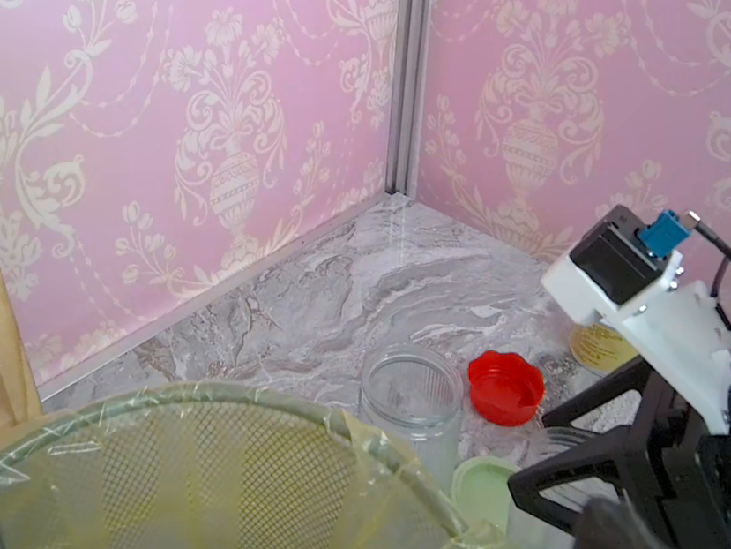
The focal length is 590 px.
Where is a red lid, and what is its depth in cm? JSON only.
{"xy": [505, 381], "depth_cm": 60.8}
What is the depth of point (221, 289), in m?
0.77
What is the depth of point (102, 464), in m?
0.27
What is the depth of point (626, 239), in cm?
26.4
